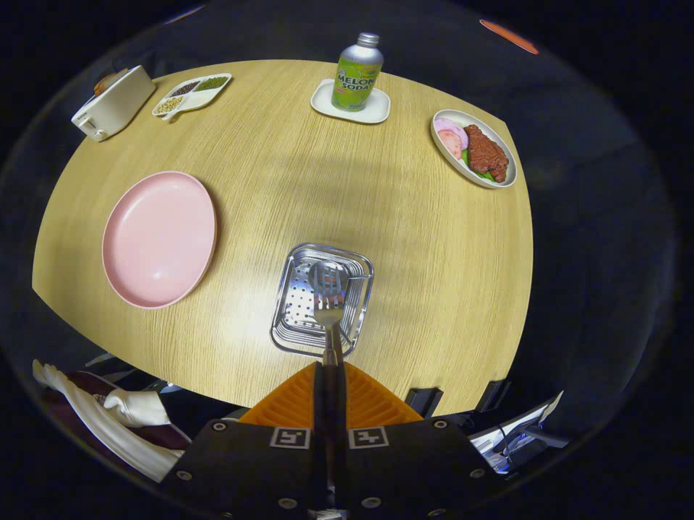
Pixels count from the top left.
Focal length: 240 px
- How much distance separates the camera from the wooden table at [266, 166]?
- 304mm
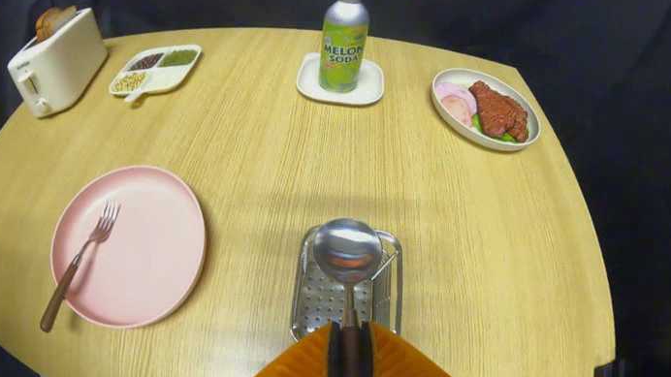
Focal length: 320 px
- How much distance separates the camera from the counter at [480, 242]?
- 340mm
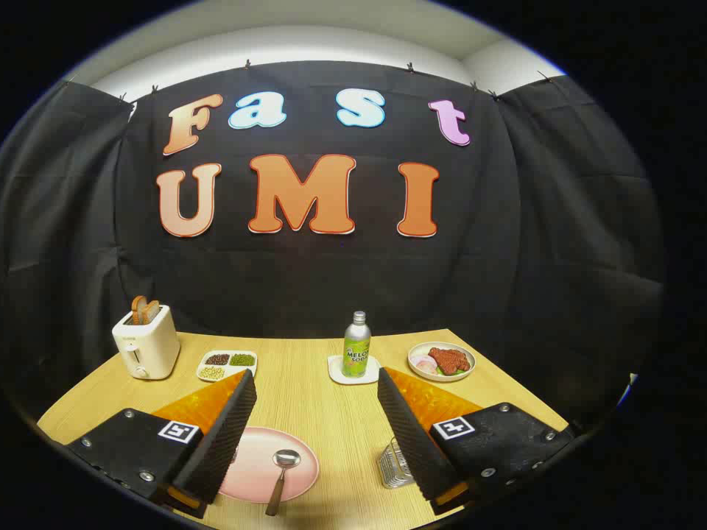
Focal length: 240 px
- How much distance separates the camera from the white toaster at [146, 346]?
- 368mm
